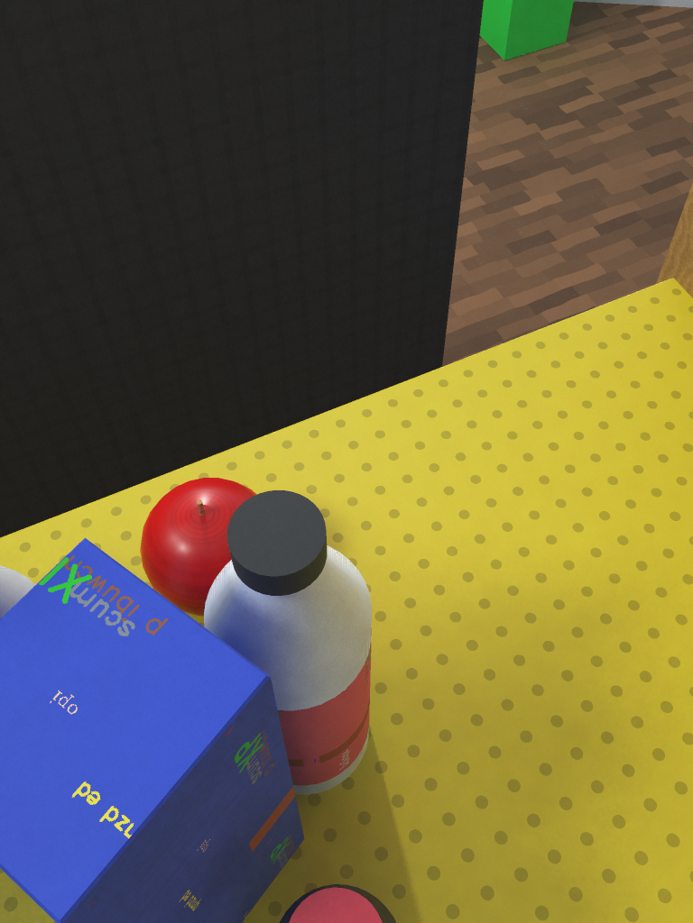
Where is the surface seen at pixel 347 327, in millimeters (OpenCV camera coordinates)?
(1, -134, 945)

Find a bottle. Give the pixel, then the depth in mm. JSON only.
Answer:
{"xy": [300, 631], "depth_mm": 303}

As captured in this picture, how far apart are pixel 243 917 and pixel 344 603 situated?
16.5cm

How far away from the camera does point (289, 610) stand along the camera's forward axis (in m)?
0.297

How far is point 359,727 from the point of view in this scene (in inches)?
15.28

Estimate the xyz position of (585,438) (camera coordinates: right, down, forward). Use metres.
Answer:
(0.133, -0.013, 0.529)

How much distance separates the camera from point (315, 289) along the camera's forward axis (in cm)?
88.1

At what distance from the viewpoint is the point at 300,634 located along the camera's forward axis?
0.995 ft

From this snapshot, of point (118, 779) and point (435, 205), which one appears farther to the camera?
point (435, 205)

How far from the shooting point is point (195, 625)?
10.26 inches

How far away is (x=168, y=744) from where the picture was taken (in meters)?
0.242

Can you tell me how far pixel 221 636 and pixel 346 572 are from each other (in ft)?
0.155

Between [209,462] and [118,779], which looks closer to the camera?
[118,779]

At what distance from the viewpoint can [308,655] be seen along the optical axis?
30.9cm

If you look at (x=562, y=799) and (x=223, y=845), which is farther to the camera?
(x=562, y=799)

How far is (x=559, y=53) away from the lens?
2216 mm

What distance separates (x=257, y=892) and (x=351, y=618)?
5.79 inches

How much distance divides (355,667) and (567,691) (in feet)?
0.523
